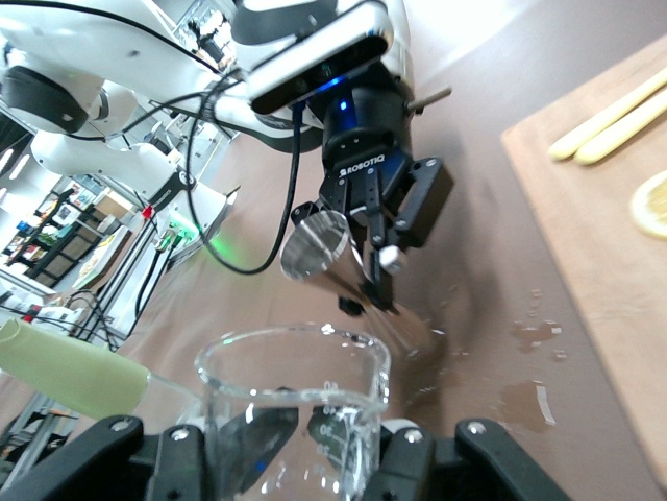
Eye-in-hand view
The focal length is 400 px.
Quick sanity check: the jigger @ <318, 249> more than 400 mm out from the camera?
no

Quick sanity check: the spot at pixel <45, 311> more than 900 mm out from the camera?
yes

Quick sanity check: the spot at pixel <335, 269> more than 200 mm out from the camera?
yes

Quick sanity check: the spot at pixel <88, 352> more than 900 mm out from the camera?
no

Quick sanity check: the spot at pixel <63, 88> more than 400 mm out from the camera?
yes

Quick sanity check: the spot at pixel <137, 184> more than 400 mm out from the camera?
yes

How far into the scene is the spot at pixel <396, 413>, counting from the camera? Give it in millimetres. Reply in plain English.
The depth of the spot at pixel <396, 413> is 317 mm.

